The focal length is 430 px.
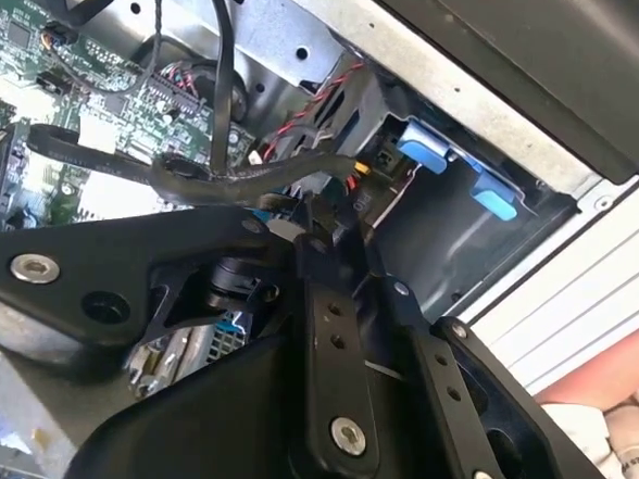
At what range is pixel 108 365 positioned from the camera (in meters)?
0.07

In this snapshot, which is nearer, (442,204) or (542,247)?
(542,247)

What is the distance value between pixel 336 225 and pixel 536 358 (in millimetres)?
371

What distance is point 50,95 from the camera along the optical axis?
265 millimetres

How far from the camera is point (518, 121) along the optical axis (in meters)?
0.12

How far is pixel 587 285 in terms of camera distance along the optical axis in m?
0.37

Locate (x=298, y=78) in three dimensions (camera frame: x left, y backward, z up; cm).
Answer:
(0.9, -18.0, 6.7)

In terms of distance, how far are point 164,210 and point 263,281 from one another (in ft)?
0.73

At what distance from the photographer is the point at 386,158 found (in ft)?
0.47

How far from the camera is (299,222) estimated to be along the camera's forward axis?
138 millimetres

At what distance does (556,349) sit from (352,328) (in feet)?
1.35

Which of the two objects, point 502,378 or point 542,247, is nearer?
point 502,378

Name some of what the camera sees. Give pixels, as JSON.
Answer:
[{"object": "black disk wire", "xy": [192, 176]}]

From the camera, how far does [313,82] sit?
0.593 feet

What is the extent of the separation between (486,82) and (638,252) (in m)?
0.33

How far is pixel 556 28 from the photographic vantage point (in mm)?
103

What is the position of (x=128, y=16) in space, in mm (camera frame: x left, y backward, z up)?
(112, -251, 130)

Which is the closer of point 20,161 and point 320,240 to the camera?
point 320,240
